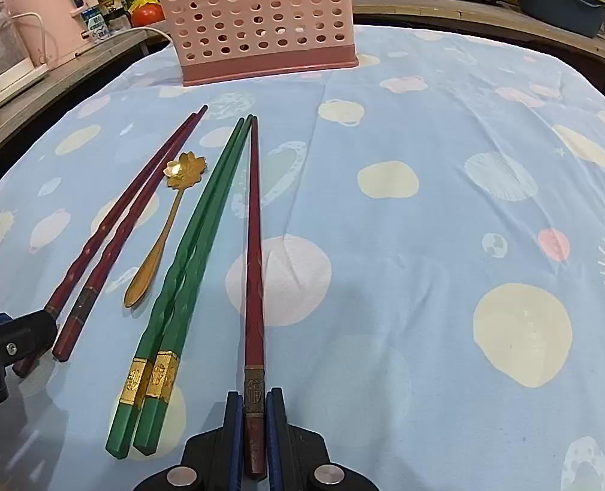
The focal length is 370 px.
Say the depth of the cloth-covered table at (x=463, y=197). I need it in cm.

Somewhere near 18.4 centimetres.

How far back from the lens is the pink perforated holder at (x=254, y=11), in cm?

Looks like 30.6 centimetres.

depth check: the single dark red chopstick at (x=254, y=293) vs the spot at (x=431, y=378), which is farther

The farther one is the single dark red chopstick at (x=254, y=293).

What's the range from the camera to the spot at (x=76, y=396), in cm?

Somewhere near 12.6 centimetres.

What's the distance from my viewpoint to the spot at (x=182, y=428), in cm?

The spot at (x=182, y=428) sits about 11.4 centimetres away.

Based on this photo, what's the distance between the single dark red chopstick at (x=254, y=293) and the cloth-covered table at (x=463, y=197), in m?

About 0.120 metres.

